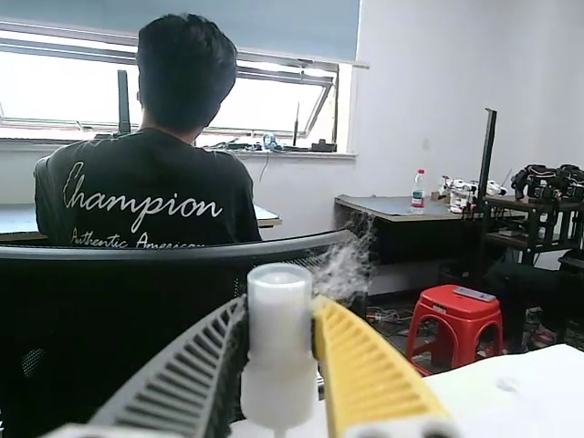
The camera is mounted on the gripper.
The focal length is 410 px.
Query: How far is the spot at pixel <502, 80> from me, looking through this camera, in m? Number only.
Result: 2.70
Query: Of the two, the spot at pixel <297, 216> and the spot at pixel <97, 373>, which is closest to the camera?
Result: spot at pixel <97, 373>
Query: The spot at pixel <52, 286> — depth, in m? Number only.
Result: 0.44
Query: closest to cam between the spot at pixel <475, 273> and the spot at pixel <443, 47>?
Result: spot at pixel <475, 273>
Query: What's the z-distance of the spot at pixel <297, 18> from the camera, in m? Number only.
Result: 2.10
